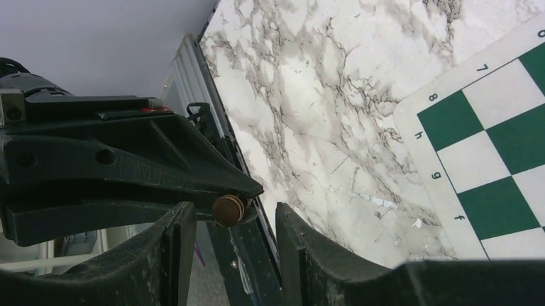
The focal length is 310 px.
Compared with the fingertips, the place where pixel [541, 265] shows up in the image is lower.
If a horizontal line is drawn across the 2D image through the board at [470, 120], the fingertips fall below it.
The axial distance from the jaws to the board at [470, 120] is 9.7 cm.
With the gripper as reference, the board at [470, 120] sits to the right.
